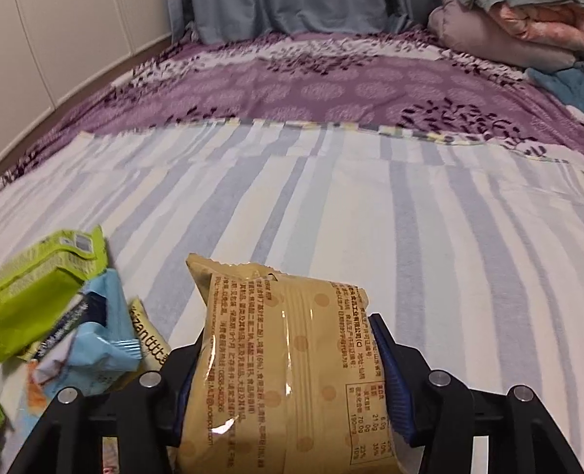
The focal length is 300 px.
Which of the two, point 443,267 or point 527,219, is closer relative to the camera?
point 443,267

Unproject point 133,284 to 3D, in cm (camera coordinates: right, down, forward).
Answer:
(-11.9, 3.5, 20.0)

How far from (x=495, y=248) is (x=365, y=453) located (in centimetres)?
19.1

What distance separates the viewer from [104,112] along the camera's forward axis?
0.74m

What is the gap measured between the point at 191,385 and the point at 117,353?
0.220ft

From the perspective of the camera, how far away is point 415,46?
840mm

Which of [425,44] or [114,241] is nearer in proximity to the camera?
[114,241]

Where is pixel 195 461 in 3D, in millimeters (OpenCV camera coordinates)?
(-24, 54, 55)

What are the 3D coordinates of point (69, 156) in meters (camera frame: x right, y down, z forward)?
(-0.520, -0.191, 0.541)

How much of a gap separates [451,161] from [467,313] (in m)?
0.30

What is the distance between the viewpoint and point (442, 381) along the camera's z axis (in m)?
0.07

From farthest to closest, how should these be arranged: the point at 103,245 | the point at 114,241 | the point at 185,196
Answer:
the point at 185,196, the point at 114,241, the point at 103,245

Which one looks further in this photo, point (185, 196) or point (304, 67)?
point (304, 67)

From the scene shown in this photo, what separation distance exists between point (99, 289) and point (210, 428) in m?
0.12

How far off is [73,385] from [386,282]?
19.3 centimetres

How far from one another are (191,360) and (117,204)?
0.28m

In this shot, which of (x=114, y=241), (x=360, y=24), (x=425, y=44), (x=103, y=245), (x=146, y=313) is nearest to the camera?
(x=146, y=313)

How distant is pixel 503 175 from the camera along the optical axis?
1.139ft

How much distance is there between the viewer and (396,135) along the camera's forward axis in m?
0.45

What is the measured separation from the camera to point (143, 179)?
1.078 ft

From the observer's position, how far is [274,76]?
0.70m

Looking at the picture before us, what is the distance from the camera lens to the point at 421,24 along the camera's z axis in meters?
0.96

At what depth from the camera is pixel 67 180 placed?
1.211 feet
